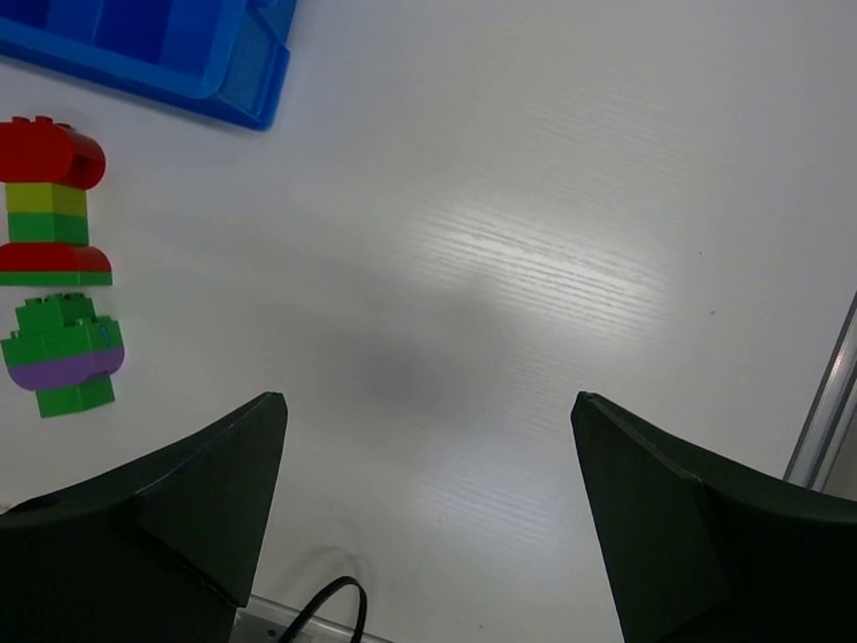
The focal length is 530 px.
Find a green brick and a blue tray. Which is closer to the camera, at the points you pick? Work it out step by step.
Green brick: at (28, 228), depth: about 33.9 cm
Blue tray: at (224, 77), depth: about 27.1 cm
Compare the depths: 27.1 < 33.9
Closer to the camera: blue tray
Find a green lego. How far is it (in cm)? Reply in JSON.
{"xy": [94, 394], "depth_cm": 35.9}
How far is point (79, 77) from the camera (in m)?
0.352
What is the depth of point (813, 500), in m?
0.073
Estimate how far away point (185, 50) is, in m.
0.347
